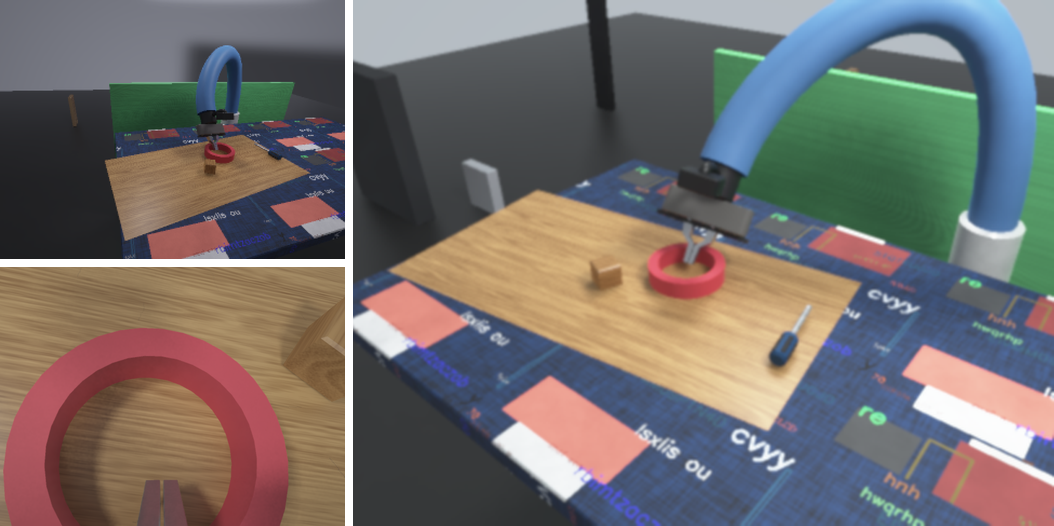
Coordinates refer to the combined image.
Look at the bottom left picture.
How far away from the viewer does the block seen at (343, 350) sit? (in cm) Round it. Around 12 centimetres.
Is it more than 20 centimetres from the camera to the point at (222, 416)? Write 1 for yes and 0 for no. 0
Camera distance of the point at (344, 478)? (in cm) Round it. Around 13 centimetres.
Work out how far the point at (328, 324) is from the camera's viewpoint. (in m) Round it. Around 0.12 metres.
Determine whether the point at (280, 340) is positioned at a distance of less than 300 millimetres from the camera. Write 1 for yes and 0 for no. 1
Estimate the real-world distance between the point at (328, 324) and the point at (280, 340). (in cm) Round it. Around 3 centimetres.
